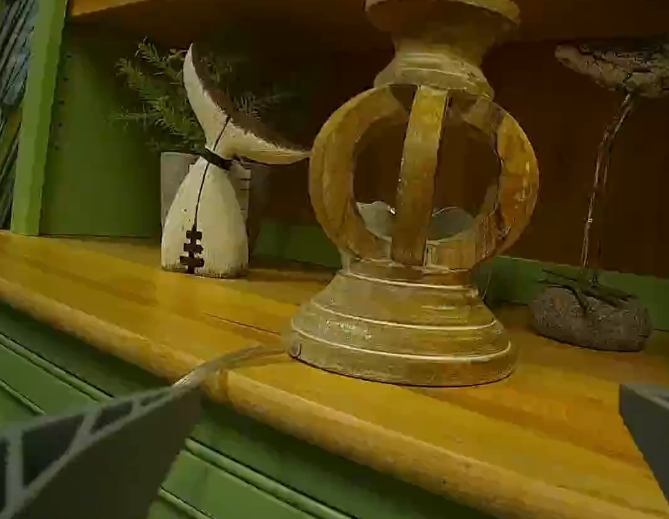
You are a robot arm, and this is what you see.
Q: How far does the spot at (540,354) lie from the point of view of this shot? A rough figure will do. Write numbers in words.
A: Four hundred six millimetres.
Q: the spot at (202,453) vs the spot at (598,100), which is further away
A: The spot at (598,100).
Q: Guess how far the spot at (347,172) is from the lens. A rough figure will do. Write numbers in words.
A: Three hundred fifty-four millimetres.
